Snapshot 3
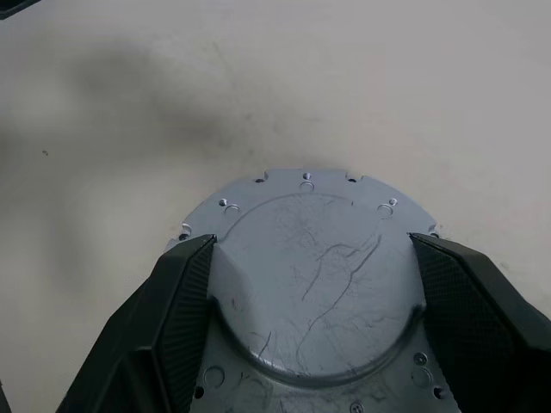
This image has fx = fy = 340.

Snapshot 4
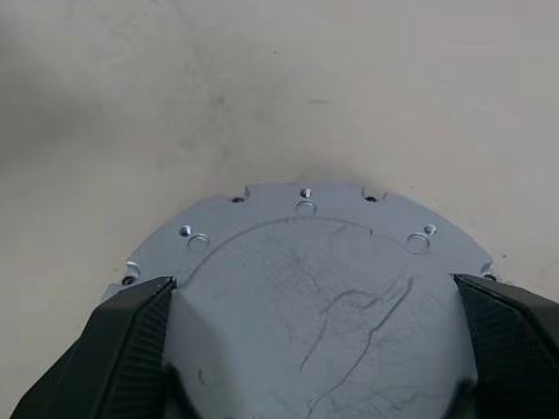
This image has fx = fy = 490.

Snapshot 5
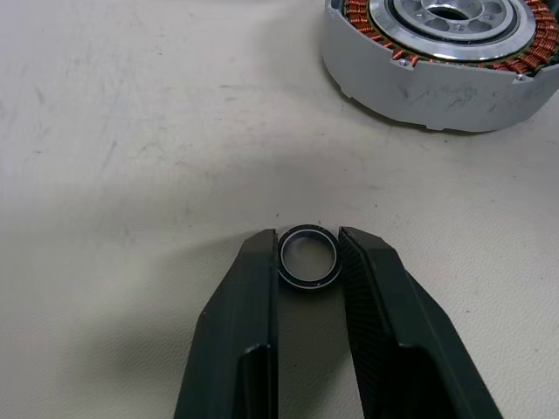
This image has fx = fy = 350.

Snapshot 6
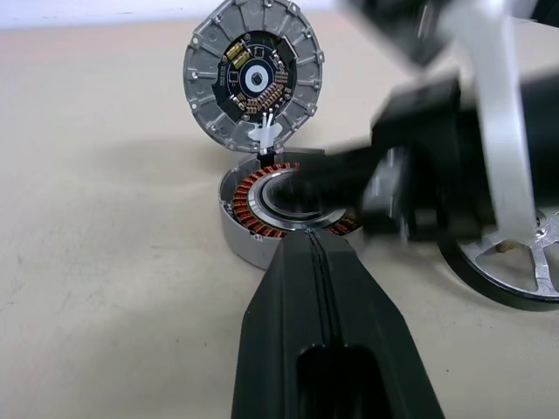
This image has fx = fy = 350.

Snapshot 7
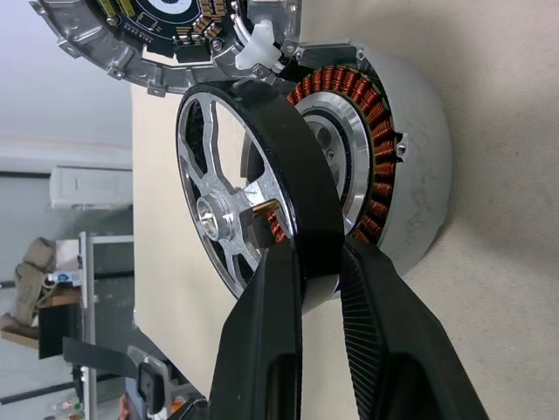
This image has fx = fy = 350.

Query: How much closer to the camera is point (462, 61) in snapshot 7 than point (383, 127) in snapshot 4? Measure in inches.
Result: 2.2 inches
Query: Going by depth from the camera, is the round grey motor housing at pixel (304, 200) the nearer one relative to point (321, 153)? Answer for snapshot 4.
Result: yes
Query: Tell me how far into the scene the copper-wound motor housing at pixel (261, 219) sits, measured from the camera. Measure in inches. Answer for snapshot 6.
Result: 7.4 inches
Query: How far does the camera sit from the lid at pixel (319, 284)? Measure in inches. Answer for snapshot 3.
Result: 3.5 inches
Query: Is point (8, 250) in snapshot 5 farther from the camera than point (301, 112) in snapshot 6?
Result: no
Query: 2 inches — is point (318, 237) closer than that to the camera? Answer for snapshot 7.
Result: no
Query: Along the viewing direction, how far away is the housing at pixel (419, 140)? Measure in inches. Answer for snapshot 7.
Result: 3.8 inches
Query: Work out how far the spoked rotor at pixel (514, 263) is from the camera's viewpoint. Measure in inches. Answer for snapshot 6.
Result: 7.4 inches
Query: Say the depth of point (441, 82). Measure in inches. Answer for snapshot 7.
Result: 4.5 inches
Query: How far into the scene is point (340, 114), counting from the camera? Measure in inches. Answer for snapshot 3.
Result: 6.8 inches
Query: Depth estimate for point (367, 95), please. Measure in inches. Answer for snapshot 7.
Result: 4.4 inches
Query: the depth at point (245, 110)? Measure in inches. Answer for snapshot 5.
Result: 5.3 inches
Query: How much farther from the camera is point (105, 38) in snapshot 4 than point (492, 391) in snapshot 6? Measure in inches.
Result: 2.0 inches
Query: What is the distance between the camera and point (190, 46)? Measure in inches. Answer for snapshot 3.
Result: 8.1 inches
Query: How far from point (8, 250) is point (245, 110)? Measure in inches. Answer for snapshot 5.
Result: 3.6 inches
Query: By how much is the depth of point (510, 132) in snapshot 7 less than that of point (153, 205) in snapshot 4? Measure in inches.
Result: 2.2 inches
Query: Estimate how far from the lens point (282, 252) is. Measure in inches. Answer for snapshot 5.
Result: 3.9 inches
